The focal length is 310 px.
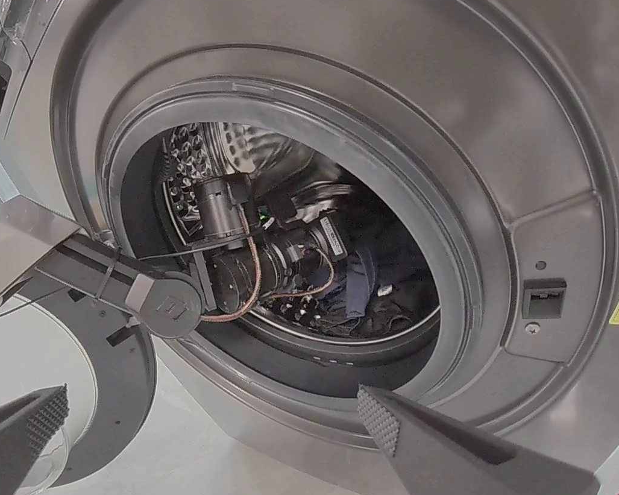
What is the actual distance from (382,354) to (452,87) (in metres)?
0.27

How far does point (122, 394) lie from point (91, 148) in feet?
1.04

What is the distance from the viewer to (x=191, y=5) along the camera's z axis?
0.382 ft

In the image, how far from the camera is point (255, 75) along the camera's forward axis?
13.5 cm

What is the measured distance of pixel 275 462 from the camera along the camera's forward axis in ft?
1.83

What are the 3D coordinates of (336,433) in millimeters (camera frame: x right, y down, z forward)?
(41, 208, 339)

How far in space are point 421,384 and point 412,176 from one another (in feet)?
0.53

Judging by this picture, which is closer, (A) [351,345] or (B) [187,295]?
(B) [187,295]

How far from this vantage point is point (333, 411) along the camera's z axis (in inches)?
12.21

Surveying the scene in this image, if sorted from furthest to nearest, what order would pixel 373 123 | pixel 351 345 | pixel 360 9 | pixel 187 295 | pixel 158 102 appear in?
pixel 351 345 > pixel 187 295 > pixel 158 102 > pixel 373 123 > pixel 360 9

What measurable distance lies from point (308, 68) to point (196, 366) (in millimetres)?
406

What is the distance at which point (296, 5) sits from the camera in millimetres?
107

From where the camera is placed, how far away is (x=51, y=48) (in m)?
0.14

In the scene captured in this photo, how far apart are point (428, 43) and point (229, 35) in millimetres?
86

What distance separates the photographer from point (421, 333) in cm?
28.9

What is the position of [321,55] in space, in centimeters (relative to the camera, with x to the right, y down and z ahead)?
(0.9, -7.9, 12.0)

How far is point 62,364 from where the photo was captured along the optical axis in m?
0.28

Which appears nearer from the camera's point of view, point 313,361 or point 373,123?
point 373,123

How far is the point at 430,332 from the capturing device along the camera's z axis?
10.90 inches

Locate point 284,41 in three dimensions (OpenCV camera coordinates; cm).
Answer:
(-0.6, -8.7, 12.0)

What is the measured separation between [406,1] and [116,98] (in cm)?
18.3

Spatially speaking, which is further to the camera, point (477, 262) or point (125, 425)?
point (125, 425)

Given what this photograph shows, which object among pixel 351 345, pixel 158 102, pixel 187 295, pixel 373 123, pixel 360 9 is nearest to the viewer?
pixel 360 9
